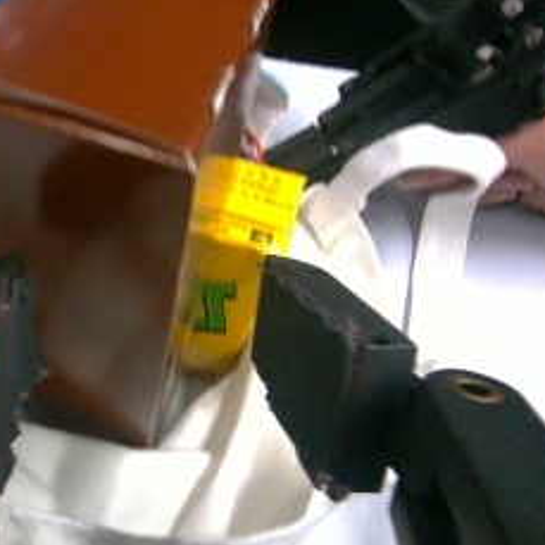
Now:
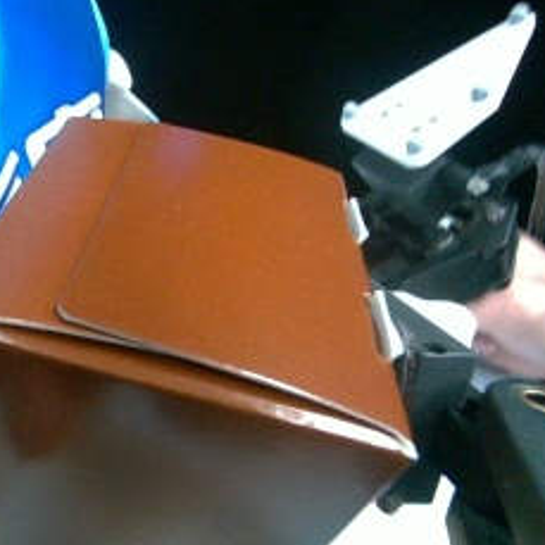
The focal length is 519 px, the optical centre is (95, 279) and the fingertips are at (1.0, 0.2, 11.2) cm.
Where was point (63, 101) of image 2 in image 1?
out of view
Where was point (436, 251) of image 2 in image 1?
[471, 83]
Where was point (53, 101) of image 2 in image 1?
out of view
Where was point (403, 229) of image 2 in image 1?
[441, 63]
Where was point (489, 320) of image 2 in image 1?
[520, 154]
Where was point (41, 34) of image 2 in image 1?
out of view
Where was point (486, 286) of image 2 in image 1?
[521, 118]
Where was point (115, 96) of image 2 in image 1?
out of view
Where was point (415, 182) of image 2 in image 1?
[451, 8]
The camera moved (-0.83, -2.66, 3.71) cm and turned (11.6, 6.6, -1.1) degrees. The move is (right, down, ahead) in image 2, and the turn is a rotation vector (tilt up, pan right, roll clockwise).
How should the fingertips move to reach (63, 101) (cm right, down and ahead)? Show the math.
Same point in image 1: out of view, so can't triangulate
Depth by eye ≈ 15.0 cm
Right of the camera = (x − centre x) × depth / focal length = (63 − 95) × 15.0 / 519 = -0.9 cm
Down from the camera = (y − centre y) × depth / focal length = (101 − 279) × 15.0 / 519 = -5.1 cm
From the fingertips = (right, down, depth) − fingertips = (-0.9, -5.1, 15.0) − (1.0, 0.2, 11.2) = (-1.9, -5.3, 3.8) cm
Between the fingers? no
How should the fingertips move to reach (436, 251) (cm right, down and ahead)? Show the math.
Same point in image 1: (471, 83)
Lens distortion: small
Corrected for the turn = (471, 83) rotated by (-11.6, -6.6, 1.1) degrees = (373, 211)
Shift in x = 373 − 436 = -63 px
Pixels from centre = 373 − 95 = 278 px
Depth = (focal length × move right − pixels from centre × move ahead) / shift = (519 × (-0.83) − 278 × 3.71) / (-63) = (-430.77 − 1031.38) / (-63) = -1462.15 / (-63) = 23.2 cm
Right of the camera ≈ 15.4 cm
Down from the camera ≈ -1.3 cm
From the fingertips = (right, down, depth) − fingertips = (15.4, -1.3, 23.2) − (1.0, 0.2, 11.2) = (14.4, -1.5, 12.0) cm
Between the fingers? no
